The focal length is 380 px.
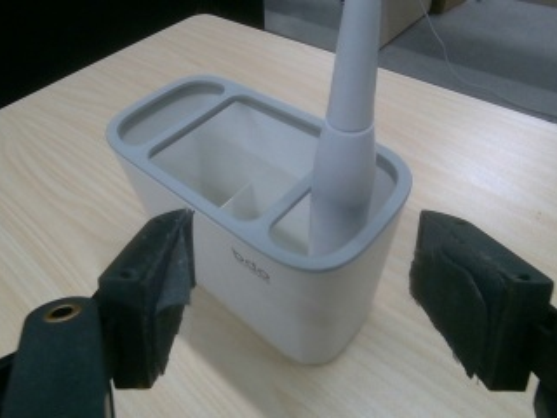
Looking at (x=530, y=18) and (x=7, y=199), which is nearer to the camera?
(x=7, y=199)

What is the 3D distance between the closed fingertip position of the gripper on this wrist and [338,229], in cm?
4.4

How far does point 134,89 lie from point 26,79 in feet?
1.883

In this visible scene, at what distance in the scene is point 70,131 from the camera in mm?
386

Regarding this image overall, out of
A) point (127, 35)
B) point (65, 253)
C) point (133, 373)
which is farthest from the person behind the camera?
point (127, 35)

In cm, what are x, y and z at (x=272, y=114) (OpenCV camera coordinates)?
(-0.3, -5.1, 20.5)

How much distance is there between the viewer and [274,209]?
0.499 feet

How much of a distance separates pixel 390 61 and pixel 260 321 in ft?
5.681

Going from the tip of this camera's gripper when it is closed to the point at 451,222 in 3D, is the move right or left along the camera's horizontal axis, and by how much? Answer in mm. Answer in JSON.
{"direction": "right", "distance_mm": 34}

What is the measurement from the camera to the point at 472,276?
0.075 meters

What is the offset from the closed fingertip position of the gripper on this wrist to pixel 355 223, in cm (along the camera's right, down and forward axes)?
(2.5, -0.1, 3.9)

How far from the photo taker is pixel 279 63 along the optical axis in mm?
454

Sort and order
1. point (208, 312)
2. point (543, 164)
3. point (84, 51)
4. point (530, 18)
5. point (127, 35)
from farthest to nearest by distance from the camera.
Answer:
point (530, 18) → point (127, 35) → point (84, 51) → point (543, 164) → point (208, 312)

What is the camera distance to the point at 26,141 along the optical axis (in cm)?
37.8

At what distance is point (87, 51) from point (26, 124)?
631 millimetres

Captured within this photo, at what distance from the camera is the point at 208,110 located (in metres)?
0.202

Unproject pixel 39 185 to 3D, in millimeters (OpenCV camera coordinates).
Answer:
(-217, -21, 335)

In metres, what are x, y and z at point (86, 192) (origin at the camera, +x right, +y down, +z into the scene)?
(-0.169, -0.015, 0.326)

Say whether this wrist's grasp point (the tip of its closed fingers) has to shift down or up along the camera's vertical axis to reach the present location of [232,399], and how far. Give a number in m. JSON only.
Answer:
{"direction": "down", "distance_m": 0.101}

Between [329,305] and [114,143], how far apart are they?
12.9cm

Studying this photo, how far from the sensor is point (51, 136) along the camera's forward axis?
38.2 centimetres

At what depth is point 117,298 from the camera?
65 mm

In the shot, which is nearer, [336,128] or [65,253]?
[336,128]

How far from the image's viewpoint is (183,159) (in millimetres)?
222

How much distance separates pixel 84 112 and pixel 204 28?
0.220m

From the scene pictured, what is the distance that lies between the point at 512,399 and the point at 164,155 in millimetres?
228

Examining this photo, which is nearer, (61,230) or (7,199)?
(61,230)
